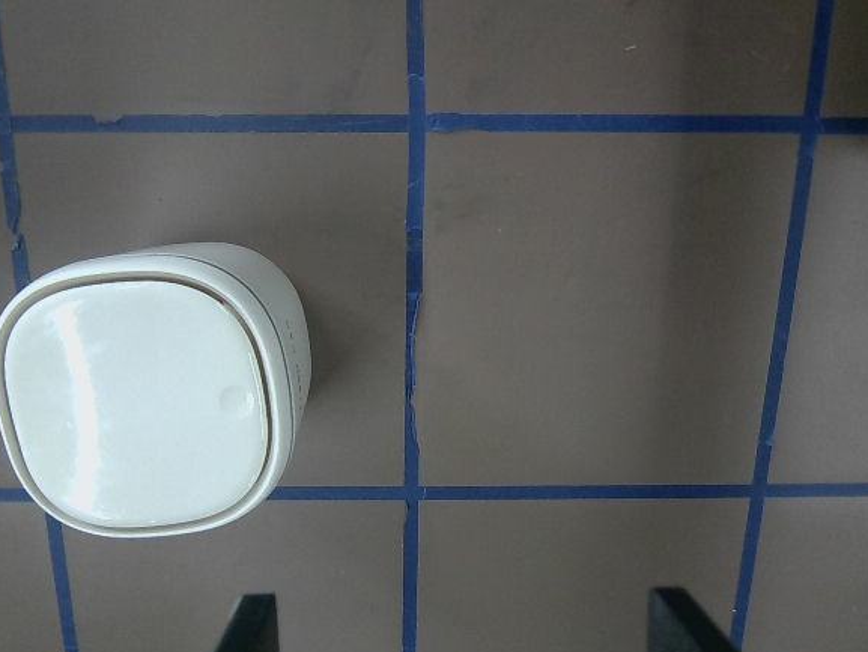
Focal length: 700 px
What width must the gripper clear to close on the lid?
11.4 cm
